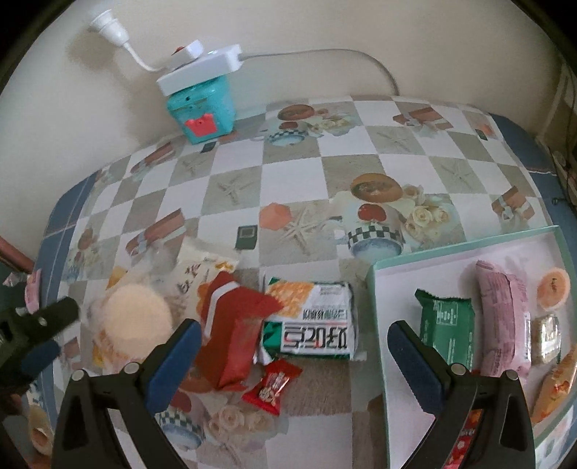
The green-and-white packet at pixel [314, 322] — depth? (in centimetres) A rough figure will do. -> 13 cm.
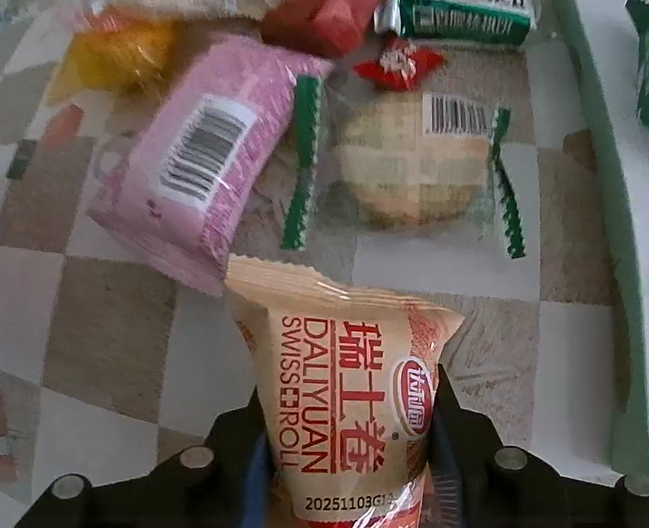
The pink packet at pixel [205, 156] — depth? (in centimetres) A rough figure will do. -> 13 cm.
